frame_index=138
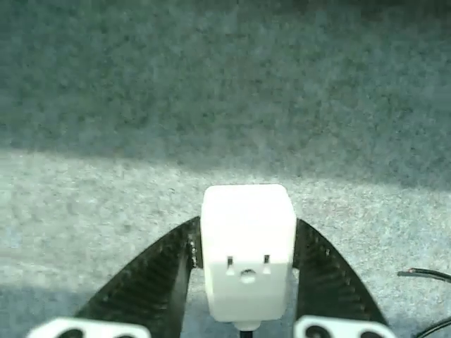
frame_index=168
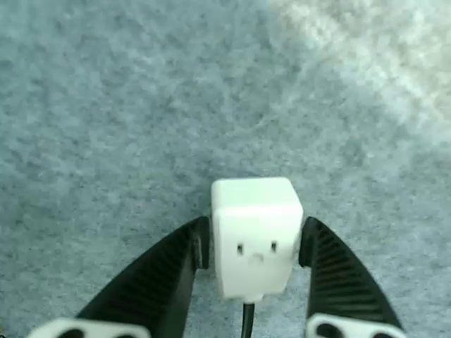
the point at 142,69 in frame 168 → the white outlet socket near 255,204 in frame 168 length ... 6.2 centimetres.
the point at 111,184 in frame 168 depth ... 13.9 centimetres.
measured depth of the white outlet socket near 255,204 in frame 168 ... 11.1 centimetres.
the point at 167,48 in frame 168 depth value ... 10.8 centimetres.
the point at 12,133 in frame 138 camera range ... 21.0 centimetres.
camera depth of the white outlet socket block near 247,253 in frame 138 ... 11.4 centimetres.
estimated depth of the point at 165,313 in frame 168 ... 8.0 centimetres.
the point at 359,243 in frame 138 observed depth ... 23.6 centimetres.
